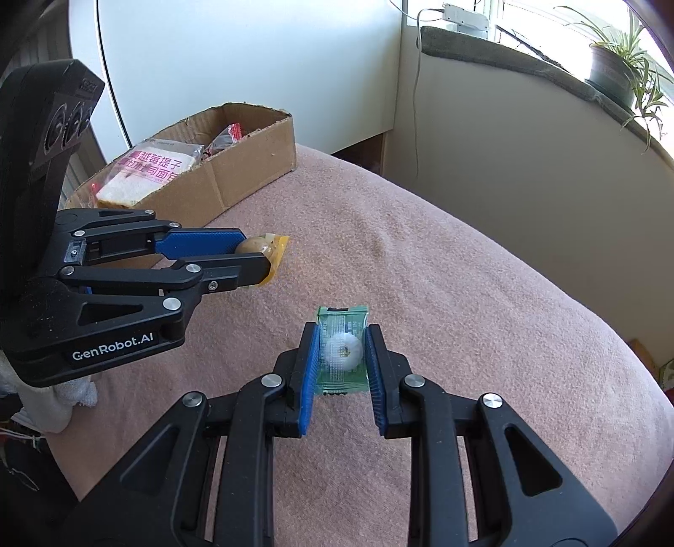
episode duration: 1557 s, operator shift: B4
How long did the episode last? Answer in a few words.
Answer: 1557 s
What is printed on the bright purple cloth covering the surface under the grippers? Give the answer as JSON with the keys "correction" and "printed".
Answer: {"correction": "The cloth is pale pink, not bright purple.", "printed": "nothing visible"}
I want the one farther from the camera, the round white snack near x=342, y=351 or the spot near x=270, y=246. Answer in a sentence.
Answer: The spot near x=270, y=246 lies farther out.
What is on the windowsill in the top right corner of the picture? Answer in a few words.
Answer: a potted plant
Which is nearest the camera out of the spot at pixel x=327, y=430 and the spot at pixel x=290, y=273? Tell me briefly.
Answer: The spot at pixel x=327, y=430, I think.
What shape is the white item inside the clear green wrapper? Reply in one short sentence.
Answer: It is round, like a ring.
